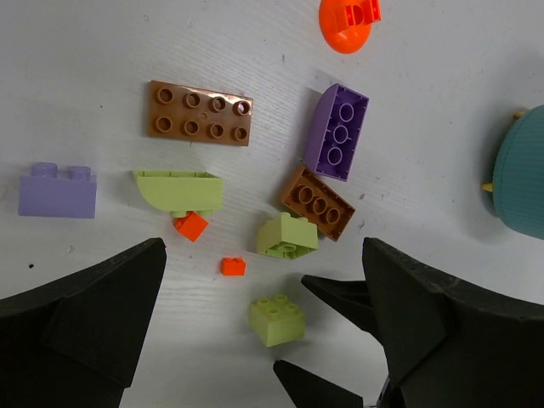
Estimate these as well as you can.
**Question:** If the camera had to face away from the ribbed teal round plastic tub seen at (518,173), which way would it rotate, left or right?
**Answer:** left

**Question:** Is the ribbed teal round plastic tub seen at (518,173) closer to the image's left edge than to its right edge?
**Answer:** no

